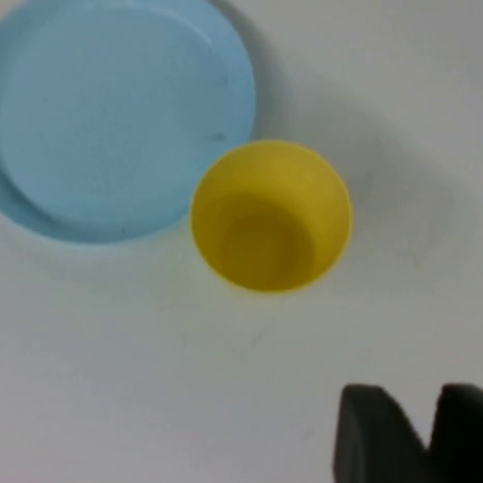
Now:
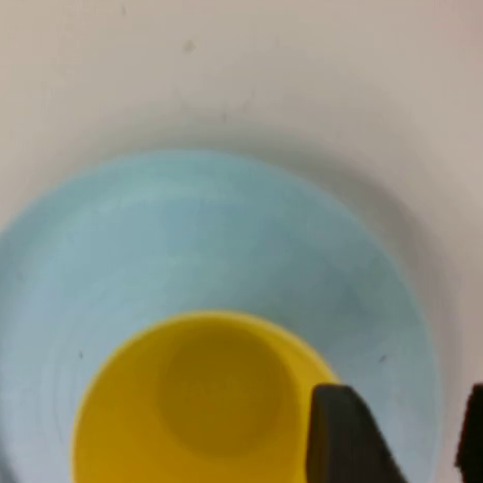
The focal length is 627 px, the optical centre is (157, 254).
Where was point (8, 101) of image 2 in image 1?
out of view
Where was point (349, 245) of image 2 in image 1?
[196, 16]
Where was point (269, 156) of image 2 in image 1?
out of view
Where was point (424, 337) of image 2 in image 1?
[243, 58]
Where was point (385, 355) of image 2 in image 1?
[224, 74]
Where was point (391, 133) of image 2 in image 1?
out of view
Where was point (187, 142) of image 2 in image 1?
out of view
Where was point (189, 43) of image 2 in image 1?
out of view
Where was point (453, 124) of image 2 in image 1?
out of view
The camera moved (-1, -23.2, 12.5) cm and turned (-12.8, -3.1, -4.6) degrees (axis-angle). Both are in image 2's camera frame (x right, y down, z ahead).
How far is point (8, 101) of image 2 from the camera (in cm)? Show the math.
Same point in image 1: out of view, so can't triangulate
Depth ≈ 25.4 cm
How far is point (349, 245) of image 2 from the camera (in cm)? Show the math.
Same point in image 1: (196, 16)
Lens distortion: small
With the camera's turn undone = (196, 16) rotated by (12.8, 3.1, 4.6) degrees = (265, -158)
Disparity in y = -158 − 245 = -403 px
Pixels from centre = -158 − 254 = -412 px
Depth = (focal length × move down − pixels from centre × move ahead) ÷ disparity = (627 × (-23.2) − (-412) × 12.5) ÷ (-403) = (-14546.4 − (-5150)) ÷ (-403) = -9396.4 ÷ (-403) = 23.3 cm
